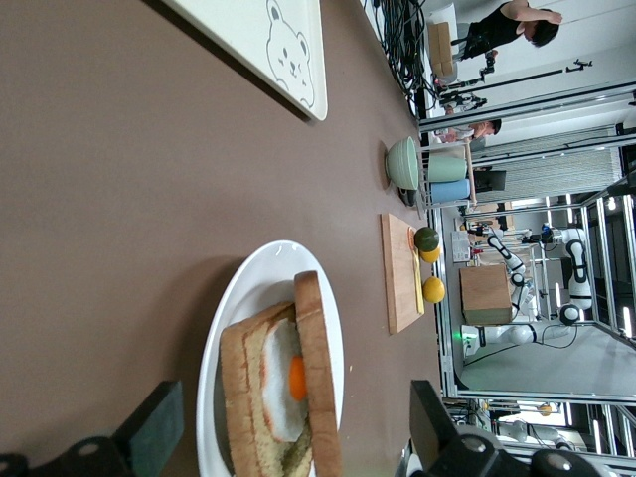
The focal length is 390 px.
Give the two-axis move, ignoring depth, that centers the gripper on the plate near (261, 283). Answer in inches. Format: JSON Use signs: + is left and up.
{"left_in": 1.5, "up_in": 0.7}

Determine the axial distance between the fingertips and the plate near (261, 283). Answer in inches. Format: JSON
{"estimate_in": 5.8}

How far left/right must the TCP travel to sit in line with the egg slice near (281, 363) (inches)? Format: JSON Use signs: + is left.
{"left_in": 0.8}

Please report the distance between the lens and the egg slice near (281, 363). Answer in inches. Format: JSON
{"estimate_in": 11.2}

